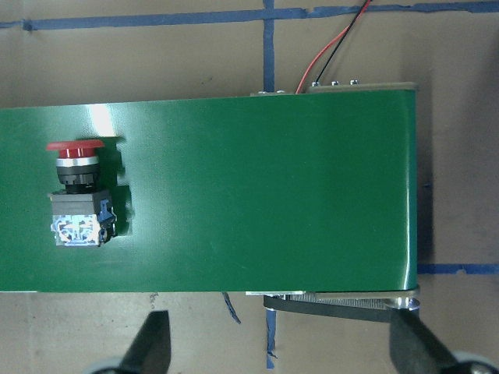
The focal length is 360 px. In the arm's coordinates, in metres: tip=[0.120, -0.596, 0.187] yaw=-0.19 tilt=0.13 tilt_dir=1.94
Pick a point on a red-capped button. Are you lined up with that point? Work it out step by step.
Red-capped button: at (73, 148)
Spot straight below the gripper: (277, 260)
Gap right in the image ≈ -0.150 m
Gap up in the image ≈ 0.089 m
Image right, in the arm's axes = (cos(yaw), sin(yaw)) = (cos(-0.19), sin(-0.19)) = (0.982, -0.189)
Image up, in the arm's axes = (-sin(yaw), cos(yaw)) = (0.189, 0.982)
Move = gap right × image right + gap up × image up = -0.150 × (0.982, -0.189) + 0.089 × (0.189, 0.982) = (-0.130, 0.116) m
New position = tip + move = (0.120, -0.596) + (-0.130, 0.116) = (-0.010, -0.480) m
Length of the move = √((-0.130)² + 0.116²) = 0.174 m
Lined up (within 0.02 m)? 0.174 ≥ 0.02, so no
